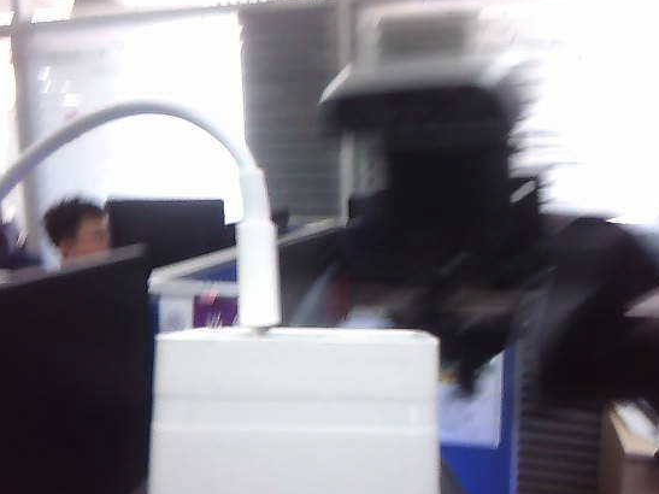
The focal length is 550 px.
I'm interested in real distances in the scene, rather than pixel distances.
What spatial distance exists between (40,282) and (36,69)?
173.3 centimetres

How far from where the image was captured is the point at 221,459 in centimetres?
7.8

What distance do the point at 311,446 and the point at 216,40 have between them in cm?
190.9

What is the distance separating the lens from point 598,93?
1.383 metres

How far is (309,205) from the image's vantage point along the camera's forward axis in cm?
179.7

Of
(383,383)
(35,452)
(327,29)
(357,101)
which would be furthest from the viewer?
(327,29)

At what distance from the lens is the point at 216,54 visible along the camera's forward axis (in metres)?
1.764

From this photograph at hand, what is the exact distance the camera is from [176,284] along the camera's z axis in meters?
0.892

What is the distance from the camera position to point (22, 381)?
48.7 centimetres

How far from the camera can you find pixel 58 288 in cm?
52.8

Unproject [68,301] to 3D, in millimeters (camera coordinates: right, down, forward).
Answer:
(-250, 53, 541)

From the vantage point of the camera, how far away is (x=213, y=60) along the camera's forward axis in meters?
1.767

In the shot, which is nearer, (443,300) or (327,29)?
(443,300)

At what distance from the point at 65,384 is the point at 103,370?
56 millimetres

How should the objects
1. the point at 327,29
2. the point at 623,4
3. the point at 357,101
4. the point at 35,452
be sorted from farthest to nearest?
the point at 327,29, the point at 623,4, the point at 35,452, the point at 357,101

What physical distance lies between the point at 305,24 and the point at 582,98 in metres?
0.871

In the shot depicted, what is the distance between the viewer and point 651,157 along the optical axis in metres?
1.362

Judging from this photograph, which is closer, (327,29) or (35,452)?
(35,452)

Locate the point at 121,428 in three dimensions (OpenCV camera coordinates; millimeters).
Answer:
(-232, 203, 627)

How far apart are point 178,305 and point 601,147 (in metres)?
1.131

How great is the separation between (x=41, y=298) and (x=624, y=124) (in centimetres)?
138.1

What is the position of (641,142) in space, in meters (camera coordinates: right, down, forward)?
(0.796, -0.266, 1.366)

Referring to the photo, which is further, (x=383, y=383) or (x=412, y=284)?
(x=412, y=284)
